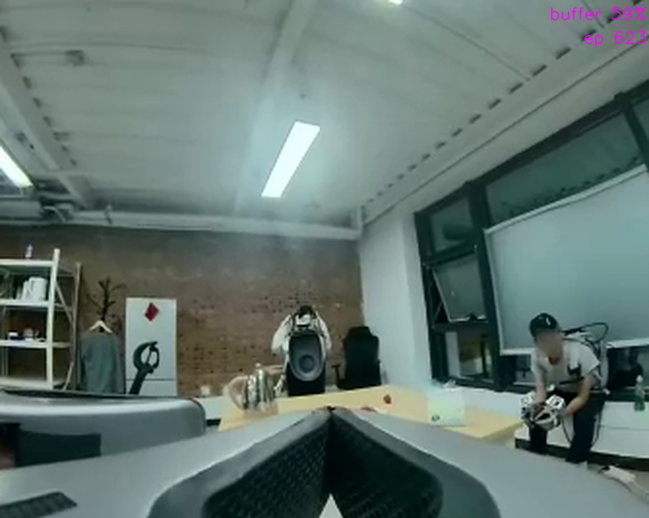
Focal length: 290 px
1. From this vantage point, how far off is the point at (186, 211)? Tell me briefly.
Relative to the camera, the point at (186, 211) sits at a depth of 3.75 metres.
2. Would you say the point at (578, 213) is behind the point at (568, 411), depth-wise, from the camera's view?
yep
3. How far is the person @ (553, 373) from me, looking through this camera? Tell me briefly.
The depth of the person @ (553, 373) is 1.42 metres.
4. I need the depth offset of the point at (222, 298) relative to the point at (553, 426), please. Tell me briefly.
Measured from the camera, the point at (222, 298) sits behind the point at (553, 426) by 2.40 metres.
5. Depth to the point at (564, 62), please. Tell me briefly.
The camera is separated from the point at (564, 62) by 1.51 metres.
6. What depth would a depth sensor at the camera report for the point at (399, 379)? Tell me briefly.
Measured from the camera, the point at (399, 379) is 3.30 metres away.
